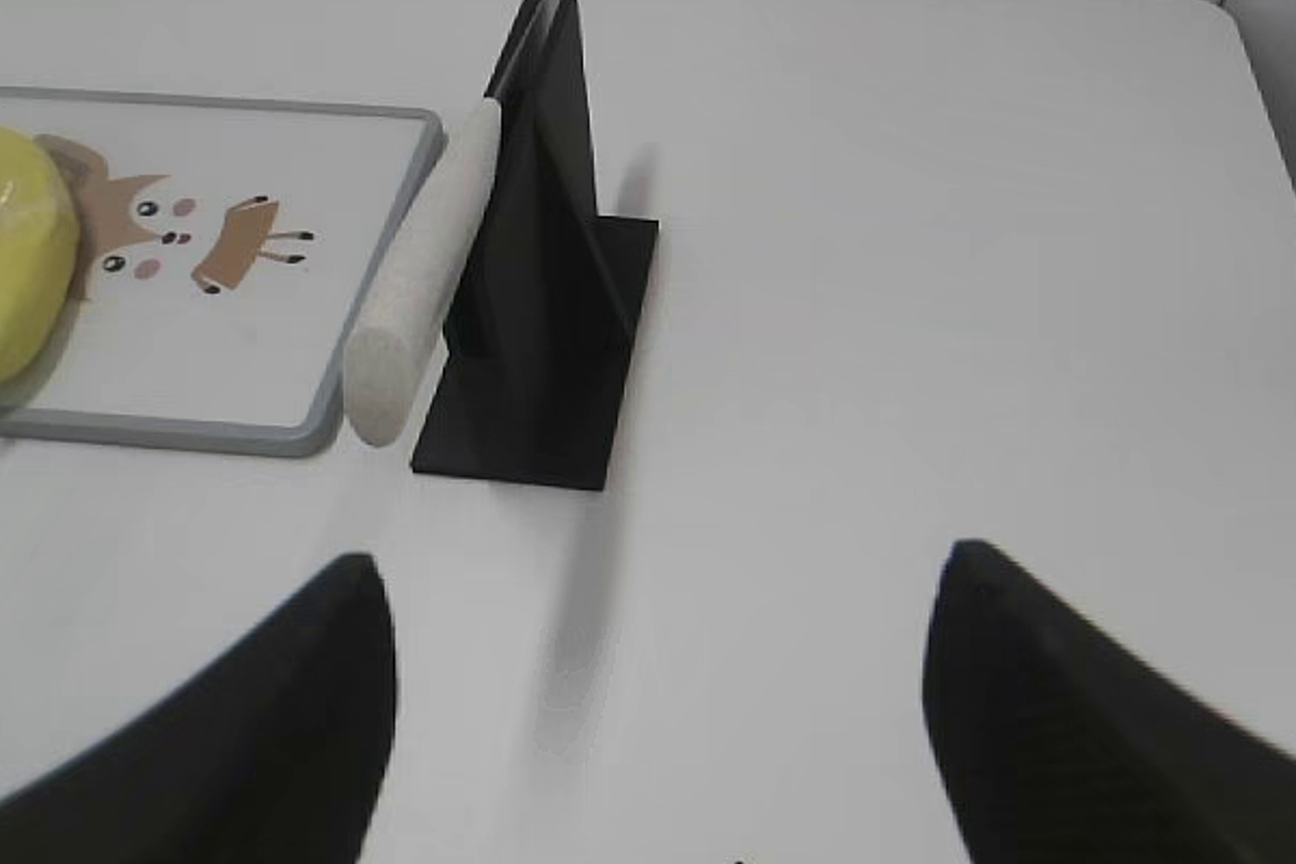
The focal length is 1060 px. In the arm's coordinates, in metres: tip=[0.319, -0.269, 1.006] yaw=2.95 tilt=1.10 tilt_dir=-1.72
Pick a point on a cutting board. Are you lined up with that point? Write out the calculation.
Cutting board: at (236, 217)
Spot straight below the gripper: below the image
Error right in the image ≈ -0.214 m
Error up in the image ≈ 0.334 m
Image right, in the arm's axes = (cos(yaw), sin(yaw)) = (cos(2.95), sin(2.95)) = (-0.982, 0.190)
Image up, in the arm's axes = (-sin(yaw), cos(yaw)) = (-0.190, -0.982)
Move = error right × image right + error up × image up = -0.214 × (-0.982, 0.190) + 0.334 × (-0.190, -0.982) = (0.147, -0.369) m
Goal = tip + move = (0.319, -0.269) + (0.147, -0.369) = (0.466, -0.638) m
Length of the move = √(0.147² + (-0.369)²) = 0.397 m
Lined up (within 0.02 m)? 0.397 ≥ 0.02, so no
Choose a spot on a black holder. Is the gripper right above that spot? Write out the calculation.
Black holder: at (554, 281)
Spot straight below the gripper: below the image
Error right in the image ≈ -0.053 m
Error up in the image ≈ 0.241 m
Image right, in the arm's axes = (cos(yaw), sin(yaw)) = (cos(2.95), sin(2.95)) = (-0.982, 0.190)
Image up, in the arm's axes = (-sin(yaw), cos(yaw)) = (-0.190, -0.982)
Move = error right × image right + error up × image up = -0.053 × (-0.982, 0.190) + 0.241 × (-0.190, -0.982) = (0.006, -0.247) m
Goal = tip + move = (0.319, -0.269) + (0.006, -0.247) = (0.325, -0.516) m
Length of the move = √(0.006² + (-0.247)²) = 0.247 m
Lined up (within 0.02 m)? 0.247 ≥ 0.02, so no
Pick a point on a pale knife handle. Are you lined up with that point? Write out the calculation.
Pale knife handle: at (396, 333)
Spot straight below the gripper: below the image
Error right in the image ≈ -0.071 m
Error up in the image ≈ 0.126 m
Image right, in the arm's axes = (cos(yaw), sin(yaw)) = (cos(2.95), sin(2.95)) = (-0.982, 0.190)
Image up, in the arm's axes = (-sin(yaw), cos(yaw)) = (-0.190, -0.982)
Move = error right × image right + error up × image up = -0.071 × (-0.982, 0.190) + 0.126 × (-0.190, -0.982) = (0.046, -0.137) m
Goal = tip + move = (0.319, -0.269) + (0.046, -0.137) = (0.365, -0.406) m
Length of the move = √(0.046² + (-0.137)²) = 0.145 m
Lined up (within 0.02 m)? 0.145 ≥ 0.02, so no
